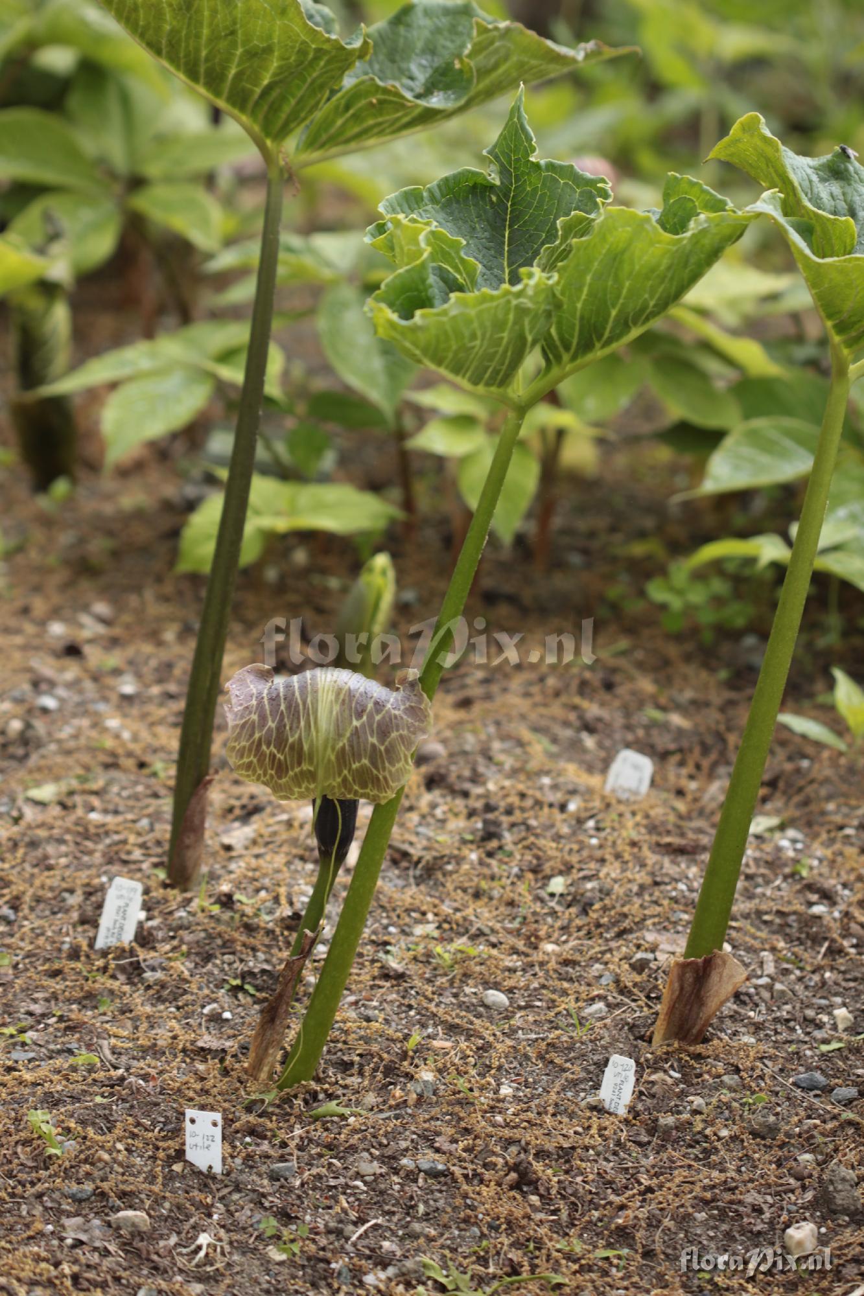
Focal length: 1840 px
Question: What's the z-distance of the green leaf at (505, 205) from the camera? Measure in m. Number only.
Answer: 0.882

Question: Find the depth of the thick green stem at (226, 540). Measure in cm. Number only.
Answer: 102.1

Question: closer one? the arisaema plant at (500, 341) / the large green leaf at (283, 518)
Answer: arisaema plant

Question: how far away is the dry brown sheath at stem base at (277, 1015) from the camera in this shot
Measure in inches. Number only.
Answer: 36.6

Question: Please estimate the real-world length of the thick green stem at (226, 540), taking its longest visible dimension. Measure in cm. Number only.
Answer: 40.6

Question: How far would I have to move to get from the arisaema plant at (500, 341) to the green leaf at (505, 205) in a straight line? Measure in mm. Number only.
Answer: 90

